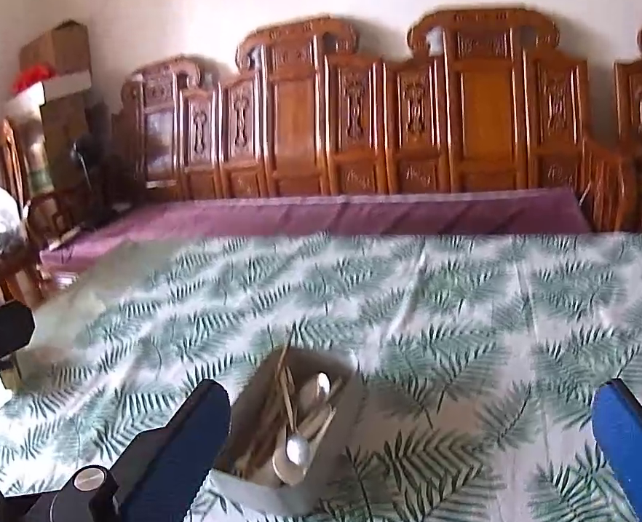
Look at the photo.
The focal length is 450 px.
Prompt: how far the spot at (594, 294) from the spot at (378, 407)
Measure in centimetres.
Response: Approximately 39.9 cm.

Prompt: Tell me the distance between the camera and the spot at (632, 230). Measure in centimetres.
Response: Approximately 81.7 cm.

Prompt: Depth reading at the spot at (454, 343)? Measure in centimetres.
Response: Approximately 59.1 cm.

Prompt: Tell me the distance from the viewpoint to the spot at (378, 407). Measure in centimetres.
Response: Approximately 51.2 cm.

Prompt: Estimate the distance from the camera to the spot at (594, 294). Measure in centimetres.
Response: Approximately 61.7 cm.

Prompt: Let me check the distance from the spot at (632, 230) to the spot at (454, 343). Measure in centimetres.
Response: Approximately 57.8 cm.

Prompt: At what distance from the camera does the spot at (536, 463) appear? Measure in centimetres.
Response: Approximately 38.4 cm.

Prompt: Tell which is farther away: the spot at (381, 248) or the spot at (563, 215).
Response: The spot at (563, 215).

